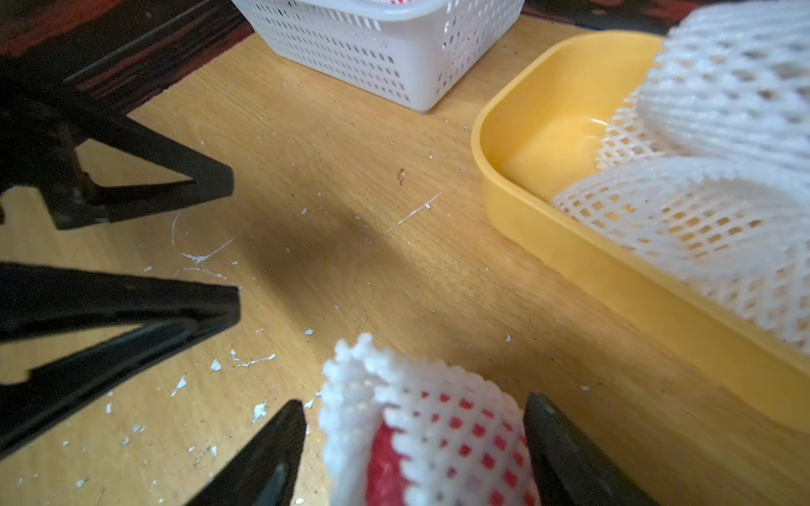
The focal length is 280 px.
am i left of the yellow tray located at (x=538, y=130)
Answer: Yes.
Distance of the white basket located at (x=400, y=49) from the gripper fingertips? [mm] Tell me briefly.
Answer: About 241 mm from the white basket located at (x=400, y=49).
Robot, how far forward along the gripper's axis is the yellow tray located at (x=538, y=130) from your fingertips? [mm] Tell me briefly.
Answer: Approximately 201 mm.
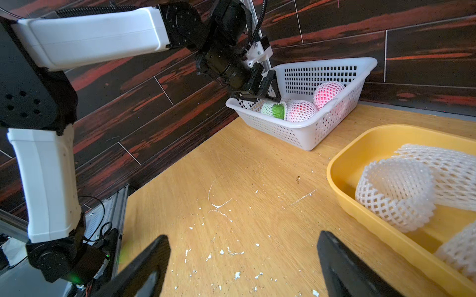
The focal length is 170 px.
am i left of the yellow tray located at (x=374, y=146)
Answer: Yes.
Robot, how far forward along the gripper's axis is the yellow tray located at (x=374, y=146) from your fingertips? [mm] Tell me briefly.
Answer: Approximately 203 mm.
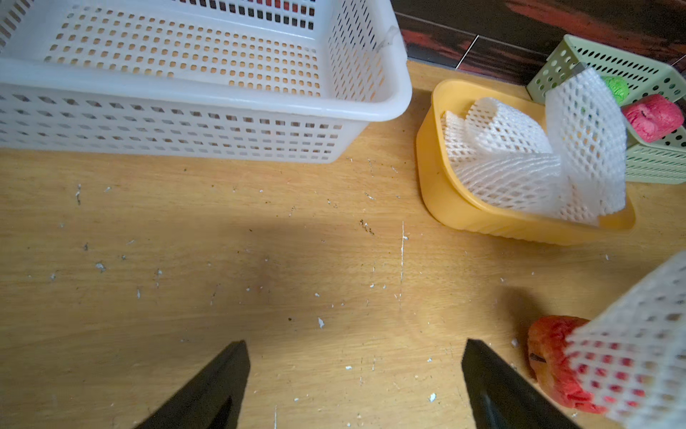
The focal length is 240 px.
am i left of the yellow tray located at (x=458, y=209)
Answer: Yes.
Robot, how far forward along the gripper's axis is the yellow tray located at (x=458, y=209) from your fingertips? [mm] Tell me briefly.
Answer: Approximately 151 mm.
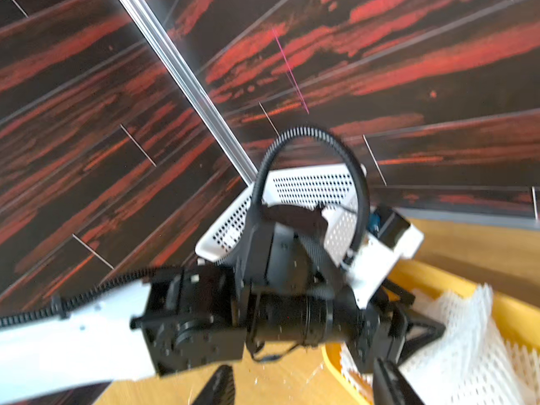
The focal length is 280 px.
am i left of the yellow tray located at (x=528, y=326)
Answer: Yes.
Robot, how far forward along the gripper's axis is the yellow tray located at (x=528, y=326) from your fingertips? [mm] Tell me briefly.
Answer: Approximately 131 mm.
